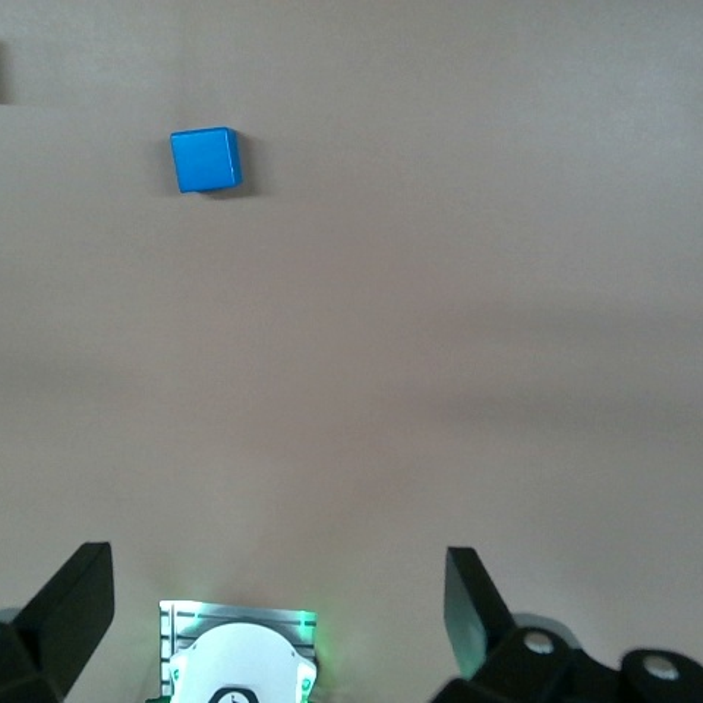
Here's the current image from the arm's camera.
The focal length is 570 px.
The gripper's maximum opening is 100 millimeters. Is the blue cube seen at (207, 157) narrow enough to go between the fingers?
Options: Yes | No
Yes
left or right: which way must the blue cube seen at (207, 157) shift to be centred horizontally in the frame?
Options: right | left
right
